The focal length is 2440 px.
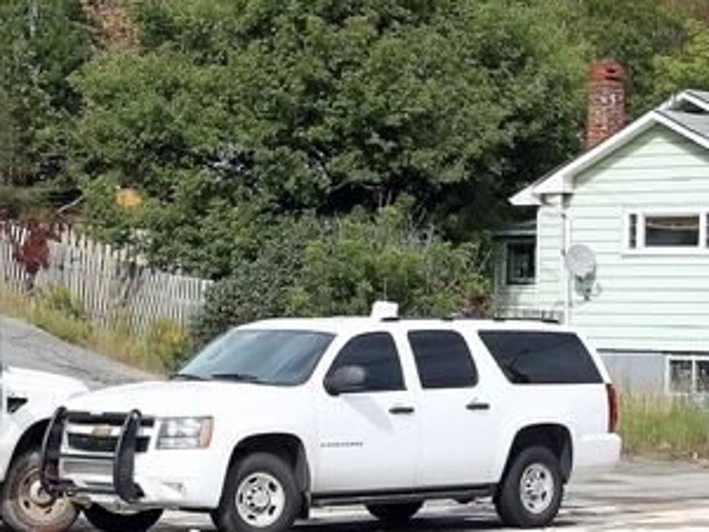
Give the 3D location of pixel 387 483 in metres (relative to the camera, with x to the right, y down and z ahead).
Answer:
(0.26, 1.74, 19.52)

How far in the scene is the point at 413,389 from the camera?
19822 mm

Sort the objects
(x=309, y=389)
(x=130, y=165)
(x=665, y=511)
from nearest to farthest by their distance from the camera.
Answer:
(x=309, y=389) < (x=665, y=511) < (x=130, y=165)

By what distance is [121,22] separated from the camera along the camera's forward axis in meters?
68.1

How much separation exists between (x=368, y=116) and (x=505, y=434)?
76.0ft

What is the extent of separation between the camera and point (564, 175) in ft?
137

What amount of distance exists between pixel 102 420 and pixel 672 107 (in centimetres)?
2460

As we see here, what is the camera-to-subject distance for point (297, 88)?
1688 inches

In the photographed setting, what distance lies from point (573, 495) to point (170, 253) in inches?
703

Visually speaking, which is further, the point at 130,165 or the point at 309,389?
the point at 130,165

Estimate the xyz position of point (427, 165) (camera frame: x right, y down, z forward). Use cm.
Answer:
(130, -178, 4350)

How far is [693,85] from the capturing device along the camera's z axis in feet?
223

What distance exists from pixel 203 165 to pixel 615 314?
7.83 m

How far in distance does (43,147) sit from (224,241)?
23919 mm

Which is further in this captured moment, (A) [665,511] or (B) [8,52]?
(B) [8,52]

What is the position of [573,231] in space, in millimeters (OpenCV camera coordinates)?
(3786, -589, 42370)

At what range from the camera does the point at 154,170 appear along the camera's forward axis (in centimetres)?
4385

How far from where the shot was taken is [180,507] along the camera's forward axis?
18408 millimetres

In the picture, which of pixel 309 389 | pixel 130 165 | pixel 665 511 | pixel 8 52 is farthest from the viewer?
pixel 8 52

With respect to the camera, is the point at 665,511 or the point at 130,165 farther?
the point at 130,165

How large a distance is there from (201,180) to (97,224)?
205 cm

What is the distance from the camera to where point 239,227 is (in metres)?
42.2

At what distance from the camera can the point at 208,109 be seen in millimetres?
43215
